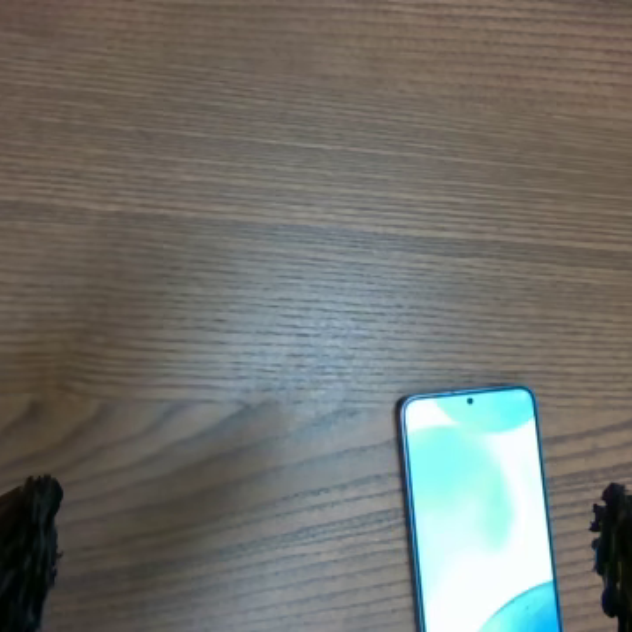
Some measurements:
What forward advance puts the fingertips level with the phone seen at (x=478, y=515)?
14.2cm from the fingertips.
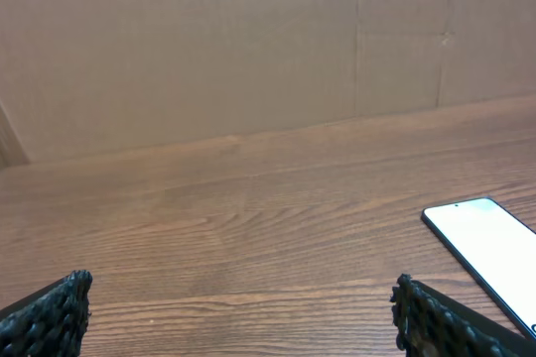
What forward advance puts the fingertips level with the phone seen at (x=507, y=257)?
14.6cm from the fingertips.
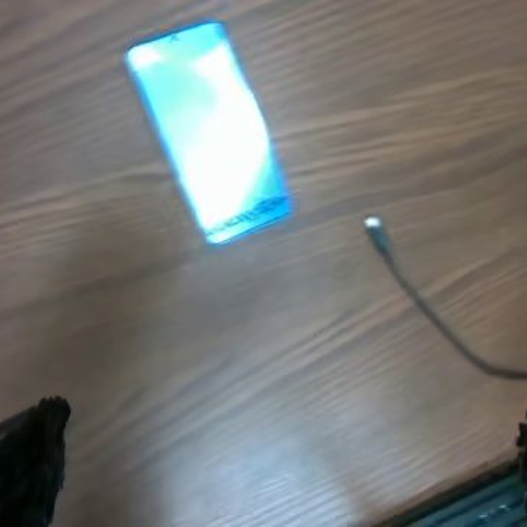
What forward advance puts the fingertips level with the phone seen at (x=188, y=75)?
30.6cm from the fingertips.
